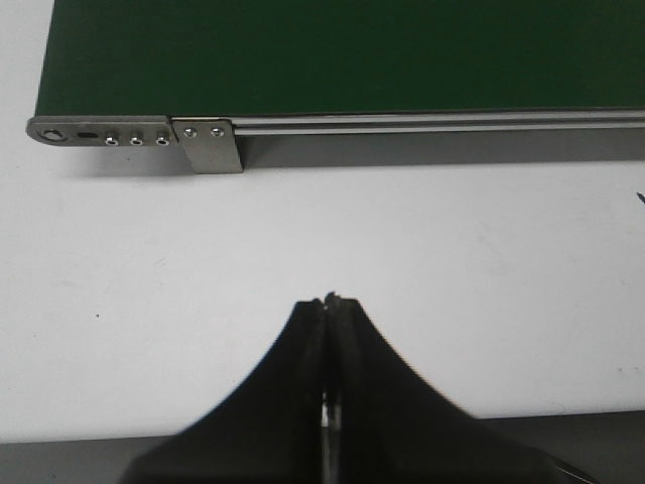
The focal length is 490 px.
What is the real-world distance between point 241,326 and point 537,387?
18.8cm

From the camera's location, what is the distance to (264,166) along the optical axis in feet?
1.158

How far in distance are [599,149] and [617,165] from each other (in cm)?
1.7

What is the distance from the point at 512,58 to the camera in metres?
0.308

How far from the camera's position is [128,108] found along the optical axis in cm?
28.5

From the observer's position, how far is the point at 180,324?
31.3 cm

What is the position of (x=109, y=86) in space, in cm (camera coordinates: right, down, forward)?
(-12.5, -7.8, 29.1)

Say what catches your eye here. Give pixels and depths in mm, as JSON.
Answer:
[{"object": "metal bracket", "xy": [207, 146], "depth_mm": 310}]

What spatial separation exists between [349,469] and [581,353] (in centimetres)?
28.7

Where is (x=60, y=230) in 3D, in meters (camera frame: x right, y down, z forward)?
(-0.175, 0.007, 0.331)

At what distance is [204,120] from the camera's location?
285 mm

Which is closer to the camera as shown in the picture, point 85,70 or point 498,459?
point 498,459

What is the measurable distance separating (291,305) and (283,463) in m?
0.264

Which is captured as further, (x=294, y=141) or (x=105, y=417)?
(x=294, y=141)

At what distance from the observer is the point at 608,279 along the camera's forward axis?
13.11 inches

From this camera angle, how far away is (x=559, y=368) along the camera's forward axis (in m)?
0.312

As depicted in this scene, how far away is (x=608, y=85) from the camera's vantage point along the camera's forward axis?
303mm

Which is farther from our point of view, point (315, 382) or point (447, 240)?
point (447, 240)
